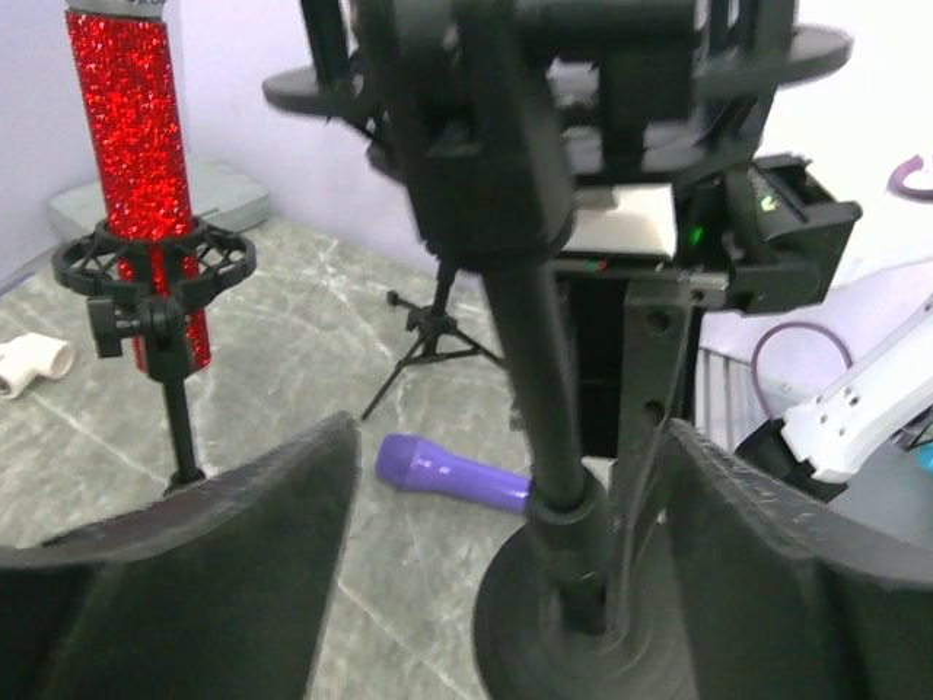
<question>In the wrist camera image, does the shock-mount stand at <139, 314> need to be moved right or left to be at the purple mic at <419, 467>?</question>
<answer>right</answer>
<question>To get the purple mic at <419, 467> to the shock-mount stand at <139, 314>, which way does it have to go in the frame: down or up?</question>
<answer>up</answer>
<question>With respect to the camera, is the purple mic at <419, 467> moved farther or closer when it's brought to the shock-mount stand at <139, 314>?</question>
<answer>closer</answer>
